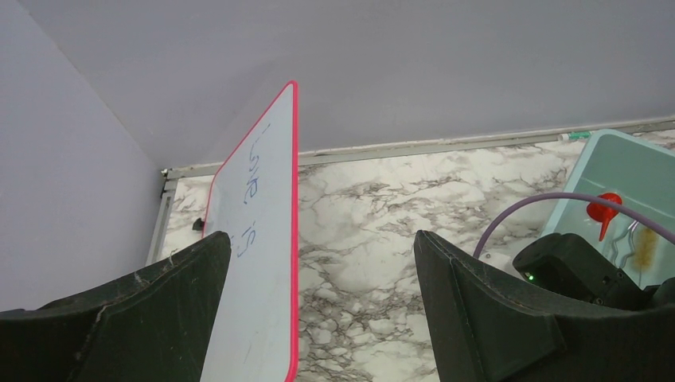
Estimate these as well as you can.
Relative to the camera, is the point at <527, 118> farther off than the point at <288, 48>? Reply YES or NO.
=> YES.
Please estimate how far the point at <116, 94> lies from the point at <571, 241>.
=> 27.4 inches.
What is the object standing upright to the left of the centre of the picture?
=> It is a white board with a red edge and dark handwriting on its surface.
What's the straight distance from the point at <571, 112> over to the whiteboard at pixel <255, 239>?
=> 27.3 inches.
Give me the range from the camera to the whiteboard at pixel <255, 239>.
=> 16.9 inches.
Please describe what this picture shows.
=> The picture shows two dark gripper fingers above a marble-patterned surface enclosed by grey walls, with a red-edged white board bearing handwriting on the left and a pale green tray holding a red item and other small objects on the right.
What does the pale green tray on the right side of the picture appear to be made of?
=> The tray appears to be made of plastic.
